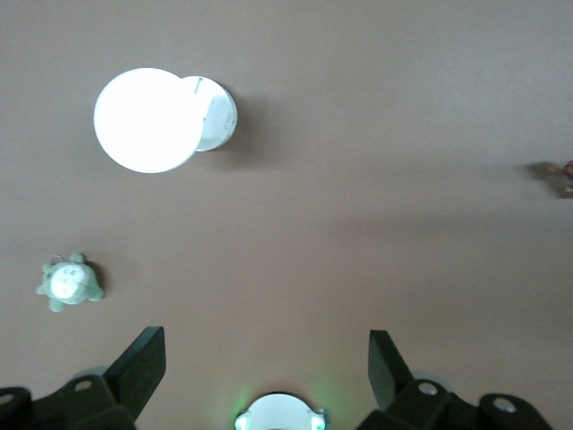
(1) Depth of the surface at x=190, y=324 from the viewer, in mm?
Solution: 697
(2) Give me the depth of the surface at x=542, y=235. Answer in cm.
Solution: 62.8
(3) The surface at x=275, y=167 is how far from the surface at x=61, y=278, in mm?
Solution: 434
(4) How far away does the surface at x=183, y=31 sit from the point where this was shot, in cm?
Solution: 56.0
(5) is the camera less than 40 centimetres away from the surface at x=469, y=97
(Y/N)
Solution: N
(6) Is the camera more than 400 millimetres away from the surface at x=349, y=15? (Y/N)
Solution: Y
